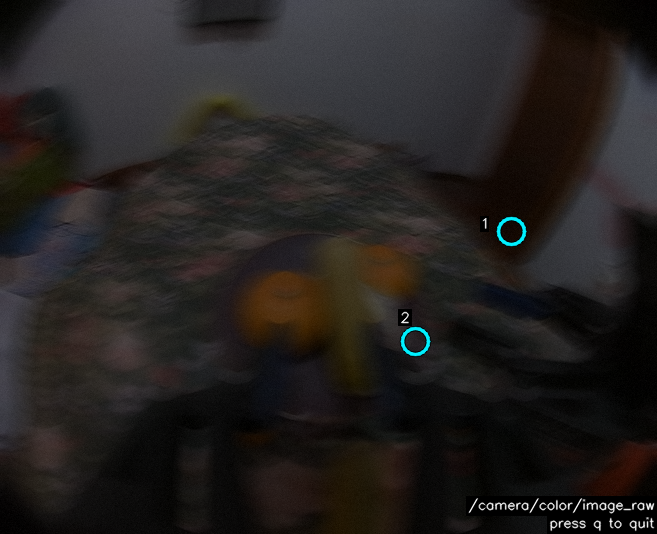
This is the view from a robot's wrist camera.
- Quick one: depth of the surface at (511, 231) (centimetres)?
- 163.2 cm.
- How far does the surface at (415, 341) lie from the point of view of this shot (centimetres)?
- 20.6 cm.
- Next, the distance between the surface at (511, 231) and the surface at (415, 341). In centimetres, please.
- 201.5 cm.
